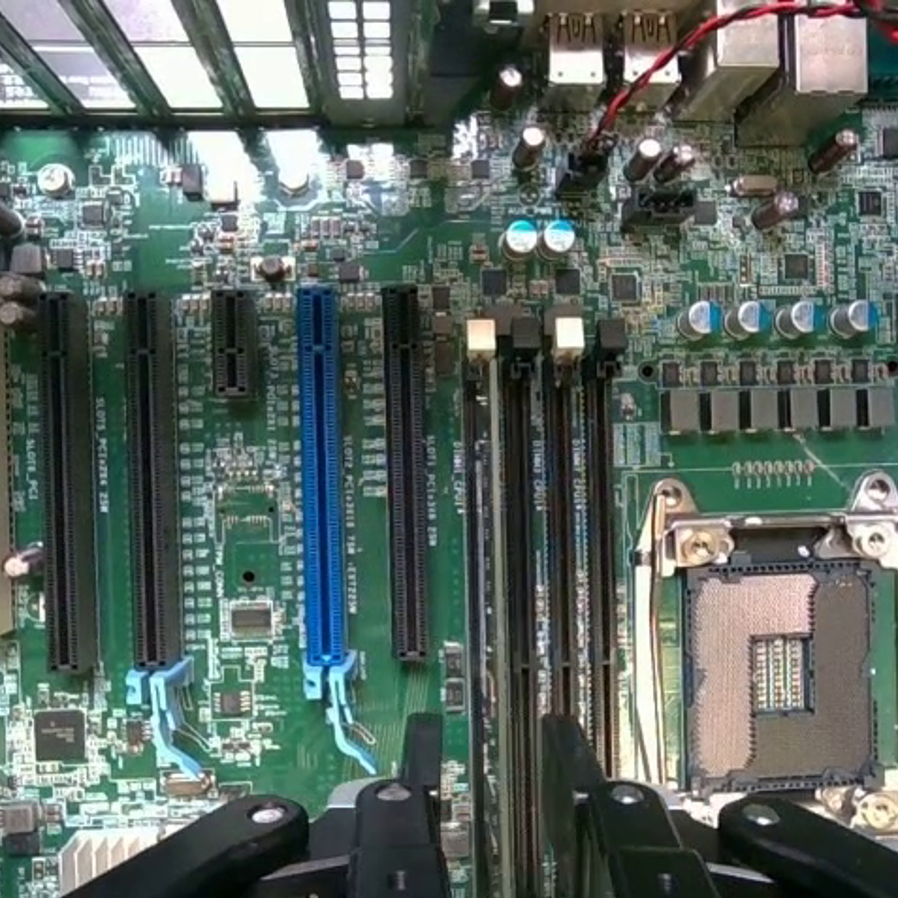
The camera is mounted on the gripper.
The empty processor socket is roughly 47 mm across.
